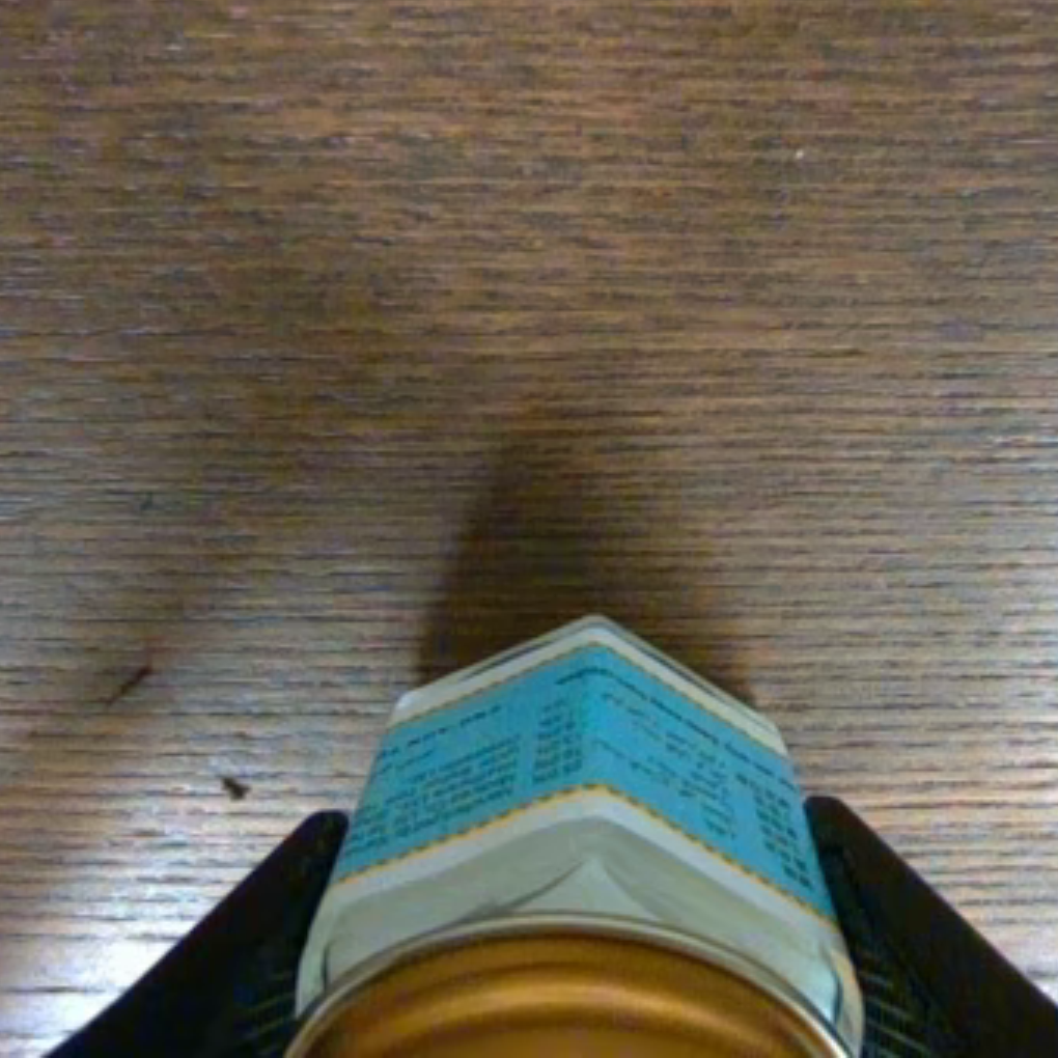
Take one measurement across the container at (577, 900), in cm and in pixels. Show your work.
True span ~ 3.7 cm
Edges: (350, 837), (807, 837)
Apparent span = 807 - 350 = 457 px
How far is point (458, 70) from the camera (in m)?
0.088
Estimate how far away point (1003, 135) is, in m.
0.087
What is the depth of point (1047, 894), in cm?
11.2
